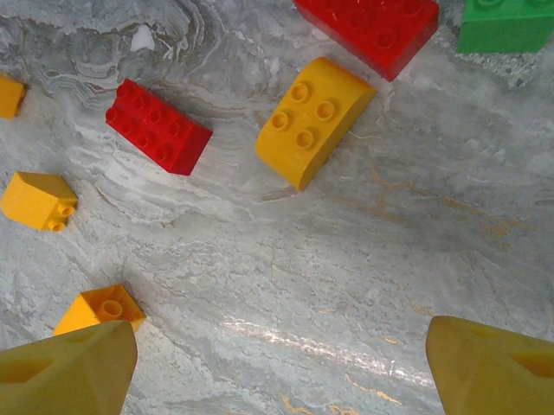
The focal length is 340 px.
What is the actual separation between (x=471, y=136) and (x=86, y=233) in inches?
9.93

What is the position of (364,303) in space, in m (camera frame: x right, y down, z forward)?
(0.043, 0.047, 0.168)

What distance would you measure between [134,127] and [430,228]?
0.569ft

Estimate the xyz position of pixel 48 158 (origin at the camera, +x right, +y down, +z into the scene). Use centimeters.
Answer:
(-18.3, -3.9, 26.6)

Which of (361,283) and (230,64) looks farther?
(230,64)

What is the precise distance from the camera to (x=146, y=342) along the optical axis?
223mm

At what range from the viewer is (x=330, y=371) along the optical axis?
0.174 meters

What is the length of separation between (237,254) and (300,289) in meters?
0.042

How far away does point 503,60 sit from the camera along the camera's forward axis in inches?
5.74

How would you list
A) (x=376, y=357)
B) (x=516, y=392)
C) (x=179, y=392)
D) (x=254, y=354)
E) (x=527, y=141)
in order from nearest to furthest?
(x=516, y=392) < (x=527, y=141) < (x=376, y=357) < (x=254, y=354) < (x=179, y=392)

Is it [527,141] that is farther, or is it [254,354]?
[254,354]

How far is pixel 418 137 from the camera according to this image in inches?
6.26

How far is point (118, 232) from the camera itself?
235 millimetres

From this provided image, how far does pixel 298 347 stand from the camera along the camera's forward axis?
0.181 m

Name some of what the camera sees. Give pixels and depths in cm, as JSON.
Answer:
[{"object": "worktop", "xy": [286, 286], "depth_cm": 18.4}, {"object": "rounded yellow brick", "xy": [313, 118], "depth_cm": 15.9}]

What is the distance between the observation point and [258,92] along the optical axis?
193 mm

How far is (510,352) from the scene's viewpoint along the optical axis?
0.228ft
